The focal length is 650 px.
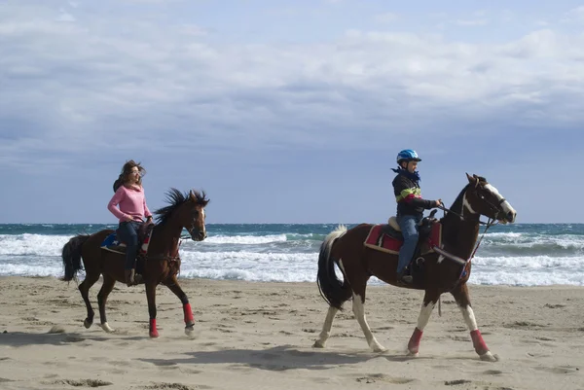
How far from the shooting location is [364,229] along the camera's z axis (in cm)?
737

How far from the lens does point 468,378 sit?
577 cm

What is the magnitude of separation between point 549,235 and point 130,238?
37.2m

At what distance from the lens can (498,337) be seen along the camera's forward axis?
26.5ft

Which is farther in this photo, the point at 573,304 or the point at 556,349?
the point at 573,304

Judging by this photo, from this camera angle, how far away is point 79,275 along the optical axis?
1791 cm

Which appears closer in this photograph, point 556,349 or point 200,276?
point 556,349

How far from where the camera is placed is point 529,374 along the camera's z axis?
595 centimetres

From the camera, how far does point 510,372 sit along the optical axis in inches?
238

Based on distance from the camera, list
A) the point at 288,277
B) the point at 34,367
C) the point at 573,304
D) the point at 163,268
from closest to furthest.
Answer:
the point at 34,367 → the point at 163,268 → the point at 573,304 → the point at 288,277

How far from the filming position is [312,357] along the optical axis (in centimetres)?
684

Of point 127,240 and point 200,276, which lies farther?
point 200,276

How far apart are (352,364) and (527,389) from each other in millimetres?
1696

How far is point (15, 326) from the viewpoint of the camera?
8.97m

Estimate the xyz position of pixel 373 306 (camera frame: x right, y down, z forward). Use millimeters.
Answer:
(1405, 1935, 11297)

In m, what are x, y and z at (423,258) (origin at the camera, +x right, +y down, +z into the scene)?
(1.37, 0.66, 6.81)

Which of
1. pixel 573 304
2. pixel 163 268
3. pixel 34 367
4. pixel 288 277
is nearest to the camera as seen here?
pixel 34 367

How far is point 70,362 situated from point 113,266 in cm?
192

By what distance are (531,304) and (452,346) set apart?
4.68 meters

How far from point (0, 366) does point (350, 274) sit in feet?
12.0

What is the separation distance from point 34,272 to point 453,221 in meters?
15.4

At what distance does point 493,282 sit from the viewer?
51.5 ft

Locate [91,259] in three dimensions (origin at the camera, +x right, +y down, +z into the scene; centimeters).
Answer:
(-263, 85, 860)
